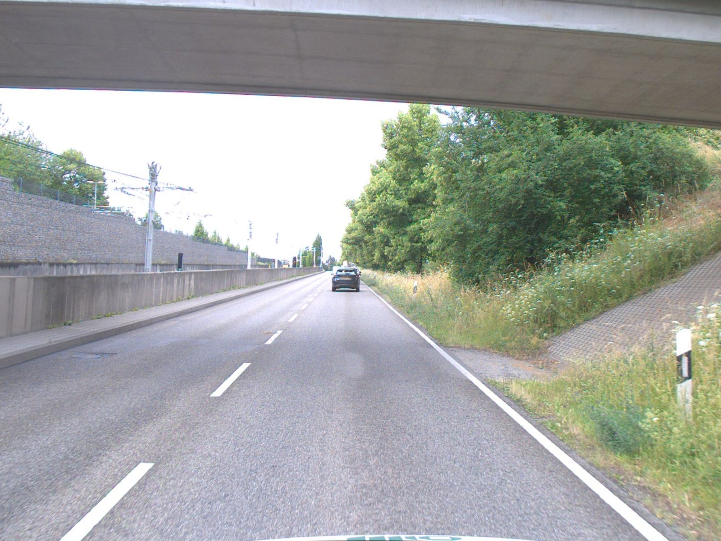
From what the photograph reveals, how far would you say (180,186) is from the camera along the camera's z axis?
124 ft

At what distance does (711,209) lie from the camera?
1860 centimetres

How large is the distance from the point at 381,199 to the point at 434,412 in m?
31.6

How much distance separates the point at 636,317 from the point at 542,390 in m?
5.14

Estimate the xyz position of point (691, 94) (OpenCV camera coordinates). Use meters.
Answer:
(6.14, -3.10, 13.44)

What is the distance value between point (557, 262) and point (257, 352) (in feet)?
32.6

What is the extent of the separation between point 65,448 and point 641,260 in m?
13.6

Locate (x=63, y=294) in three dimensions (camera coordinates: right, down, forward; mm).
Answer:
(-6260, 487, 15391)

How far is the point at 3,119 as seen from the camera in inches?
2216

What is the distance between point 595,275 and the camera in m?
16.0

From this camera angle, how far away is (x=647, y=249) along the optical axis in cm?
1596

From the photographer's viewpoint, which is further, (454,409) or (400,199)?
(400,199)

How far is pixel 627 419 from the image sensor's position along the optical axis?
6.69m

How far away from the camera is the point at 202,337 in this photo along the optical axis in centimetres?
1551

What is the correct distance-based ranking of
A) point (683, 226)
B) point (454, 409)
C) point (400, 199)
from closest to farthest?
point (454, 409) → point (683, 226) → point (400, 199)

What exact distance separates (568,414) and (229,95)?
1002 cm

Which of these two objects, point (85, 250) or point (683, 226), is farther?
point (85, 250)

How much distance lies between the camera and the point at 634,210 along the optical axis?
70.2ft

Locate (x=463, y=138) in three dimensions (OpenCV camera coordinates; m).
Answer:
(3.11, -3.79, 21.95)

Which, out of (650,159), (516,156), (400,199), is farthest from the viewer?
(400,199)

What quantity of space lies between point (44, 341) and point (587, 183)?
14016 millimetres

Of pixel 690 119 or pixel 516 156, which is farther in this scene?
pixel 516 156

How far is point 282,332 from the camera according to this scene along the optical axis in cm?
1717
